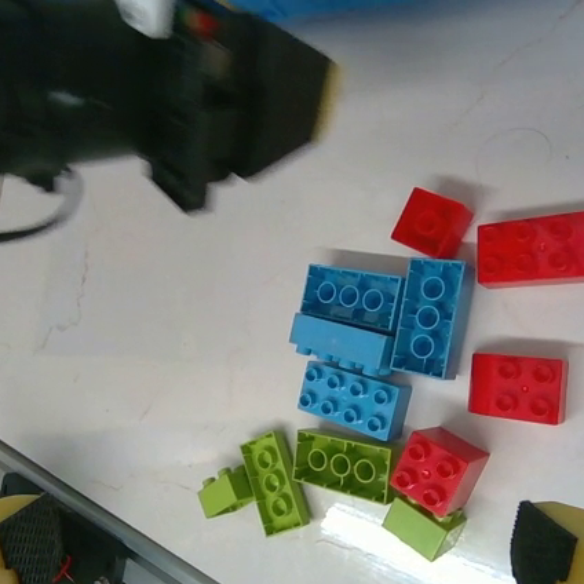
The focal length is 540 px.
Query: After a quarter turn clockwise of the image, which of the small red block at [511, 386] or the red cube at [433, 223] lies closer to the right edge?
Result: the red cube
Query: Turning the photo upside down by spinning it 180 degrees, on which side would the small red block at [511, 386] appear, right or left?
Result: left
Query: To extend this photo's scene beyond the light blue brick at [438, 289], continuing away from the gripper, should I add canvas on the right or left edge?
Result: right
